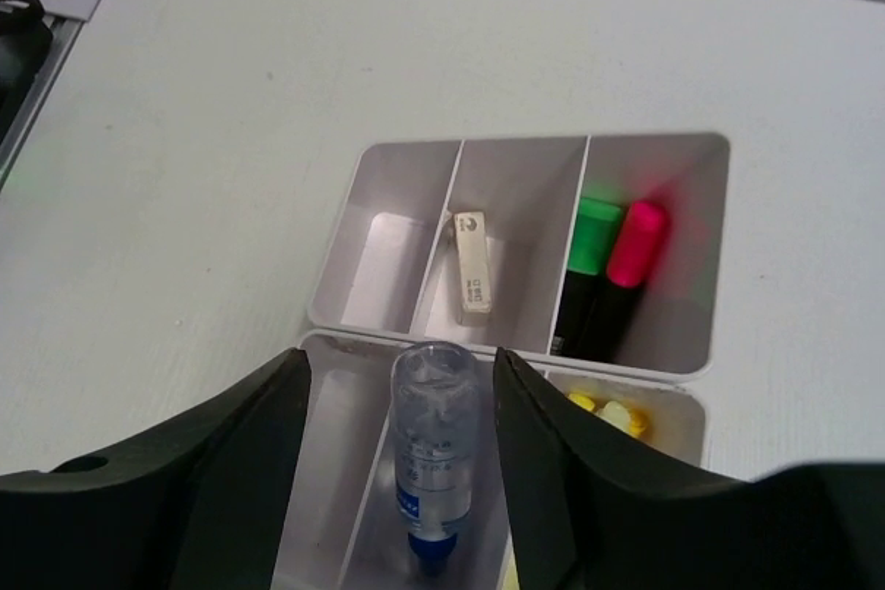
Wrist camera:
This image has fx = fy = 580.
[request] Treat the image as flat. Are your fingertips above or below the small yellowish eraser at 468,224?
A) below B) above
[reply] A) below
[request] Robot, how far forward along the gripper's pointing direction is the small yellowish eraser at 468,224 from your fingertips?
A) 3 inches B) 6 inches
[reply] B) 6 inches
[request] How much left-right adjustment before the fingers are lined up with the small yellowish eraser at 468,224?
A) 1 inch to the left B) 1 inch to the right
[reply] B) 1 inch to the right
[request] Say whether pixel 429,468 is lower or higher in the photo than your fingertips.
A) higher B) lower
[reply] B) lower
